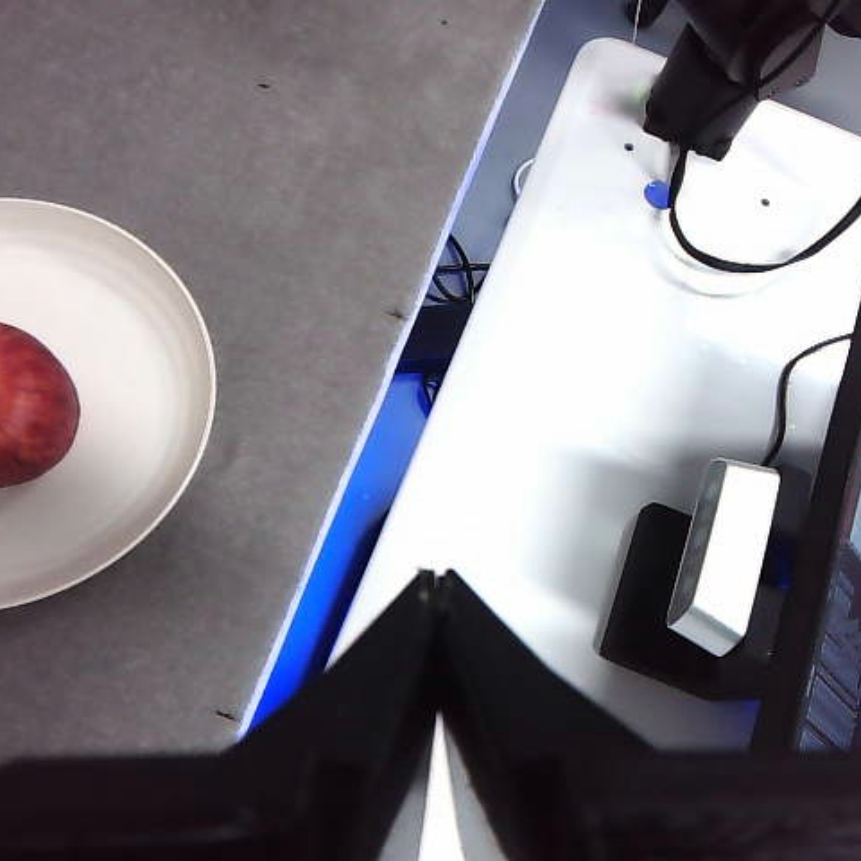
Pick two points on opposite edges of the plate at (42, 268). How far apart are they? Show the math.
Physical size ~ 19.3 cm
Edges: (32, 201), (32, 600)
Size in the image = 600 - 201 = 399 px
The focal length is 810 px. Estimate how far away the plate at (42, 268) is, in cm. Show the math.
Distance from the camera = focal length * physical size / size in the image = 810 * 19.3 / 399 = 39.2 cm
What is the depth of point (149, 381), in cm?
40.4
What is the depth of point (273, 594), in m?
0.387
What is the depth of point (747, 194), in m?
0.519
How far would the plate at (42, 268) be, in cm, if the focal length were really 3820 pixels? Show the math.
Distance from the camera = focal length * physical size / size in the image = 3820 * 19.3 / 399 = 184.8 cm
